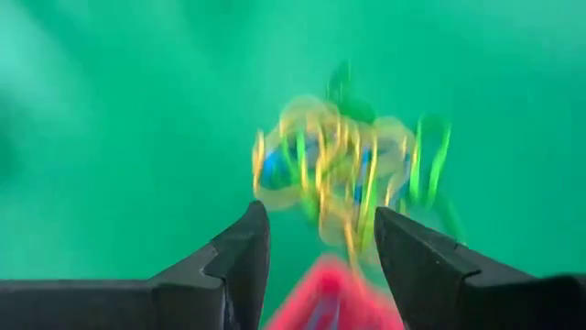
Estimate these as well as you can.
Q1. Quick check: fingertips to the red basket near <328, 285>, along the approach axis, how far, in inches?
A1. Approx. 1.6 inches.

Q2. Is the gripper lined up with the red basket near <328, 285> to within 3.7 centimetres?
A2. no

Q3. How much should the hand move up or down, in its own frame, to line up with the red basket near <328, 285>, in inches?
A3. Down 2.7 inches.

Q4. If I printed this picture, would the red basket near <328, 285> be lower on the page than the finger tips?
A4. Yes.

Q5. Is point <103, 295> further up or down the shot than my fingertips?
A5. Down.

